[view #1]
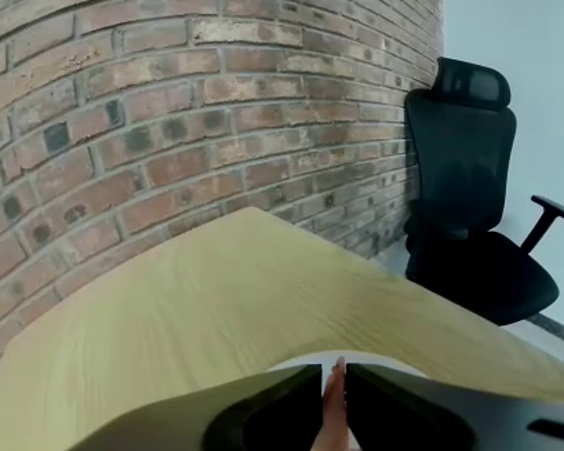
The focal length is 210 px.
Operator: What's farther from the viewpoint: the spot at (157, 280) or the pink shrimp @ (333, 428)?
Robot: The spot at (157, 280)
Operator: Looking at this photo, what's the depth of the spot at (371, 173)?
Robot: Roughly 0.670 m
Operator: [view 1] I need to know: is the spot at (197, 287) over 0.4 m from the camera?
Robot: No
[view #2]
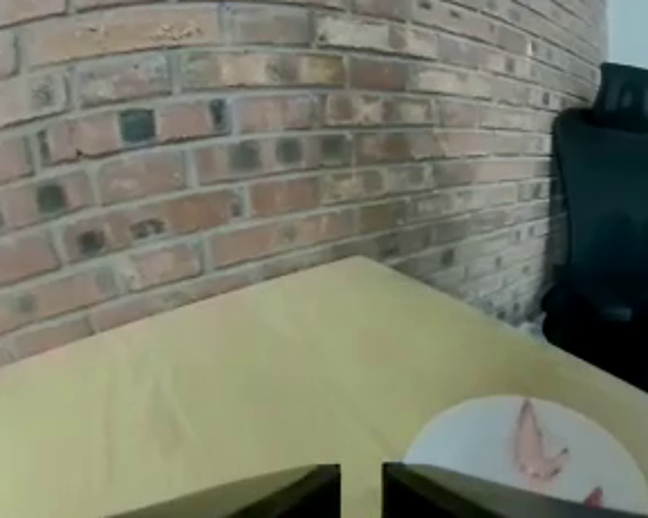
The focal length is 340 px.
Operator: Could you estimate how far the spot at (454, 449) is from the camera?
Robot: Roughly 0.191 m
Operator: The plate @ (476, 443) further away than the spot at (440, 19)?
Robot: No
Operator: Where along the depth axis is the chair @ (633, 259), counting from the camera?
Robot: Roughly 0.741 m
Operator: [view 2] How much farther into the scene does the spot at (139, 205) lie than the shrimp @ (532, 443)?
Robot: Roughly 0.230 m
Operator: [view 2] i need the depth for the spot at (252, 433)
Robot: Roughly 0.237 m
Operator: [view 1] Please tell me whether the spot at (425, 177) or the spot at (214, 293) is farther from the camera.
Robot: The spot at (425, 177)
